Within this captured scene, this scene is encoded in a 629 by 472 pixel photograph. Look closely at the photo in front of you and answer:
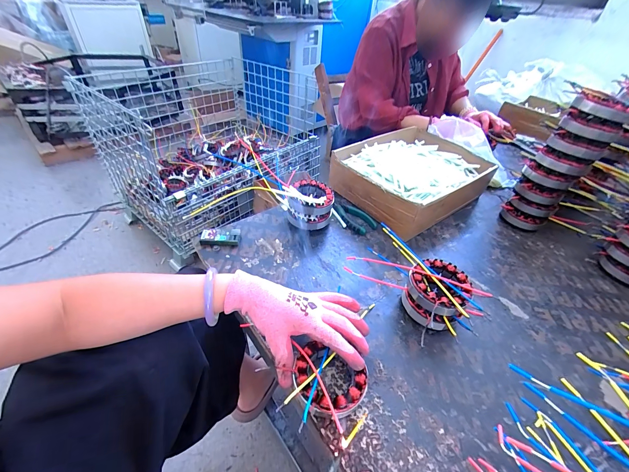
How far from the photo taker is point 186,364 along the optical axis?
36.6 cm

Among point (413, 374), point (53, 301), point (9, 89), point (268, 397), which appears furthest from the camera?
point (9, 89)

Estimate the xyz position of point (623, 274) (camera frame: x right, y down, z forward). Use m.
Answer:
(0.565, 0.070, 0.522)

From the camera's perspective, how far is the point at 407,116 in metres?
0.887

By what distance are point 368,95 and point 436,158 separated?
0.372 m

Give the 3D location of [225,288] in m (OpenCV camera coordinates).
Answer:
(-0.103, 0.061, 0.331)

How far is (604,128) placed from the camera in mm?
484

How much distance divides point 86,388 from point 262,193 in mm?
915

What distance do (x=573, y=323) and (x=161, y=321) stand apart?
1.966ft

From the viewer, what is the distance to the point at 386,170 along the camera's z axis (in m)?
0.579

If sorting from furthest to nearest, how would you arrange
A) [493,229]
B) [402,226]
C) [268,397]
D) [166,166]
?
1. [166,166]
2. [268,397]
3. [493,229]
4. [402,226]

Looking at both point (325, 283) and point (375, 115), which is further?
point (375, 115)

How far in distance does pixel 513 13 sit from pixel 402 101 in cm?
33.0

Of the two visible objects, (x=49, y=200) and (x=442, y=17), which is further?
(x=49, y=200)

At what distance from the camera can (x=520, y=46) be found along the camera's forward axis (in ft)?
5.119

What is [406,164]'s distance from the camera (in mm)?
635

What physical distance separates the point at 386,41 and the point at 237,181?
27.24 inches

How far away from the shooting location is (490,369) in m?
0.381

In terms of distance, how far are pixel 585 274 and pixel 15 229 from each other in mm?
2101

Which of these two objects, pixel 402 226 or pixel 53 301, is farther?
pixel 402 226

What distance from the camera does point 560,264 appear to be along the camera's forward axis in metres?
0.554

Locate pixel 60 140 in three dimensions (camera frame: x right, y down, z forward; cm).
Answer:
(-158.2, -59.3, 178.3)

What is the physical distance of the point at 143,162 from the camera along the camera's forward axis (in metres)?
1.054
